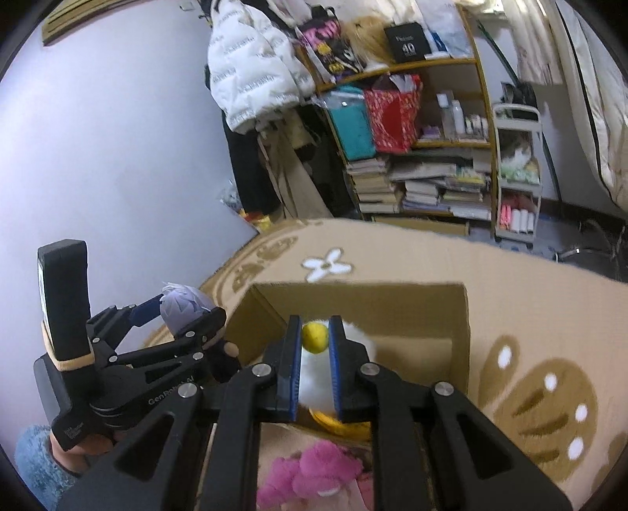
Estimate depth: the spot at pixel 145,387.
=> around 0.097m
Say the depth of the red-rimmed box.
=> The camera can't see the red-rimmed box from here.
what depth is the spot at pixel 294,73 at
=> around 0.725m
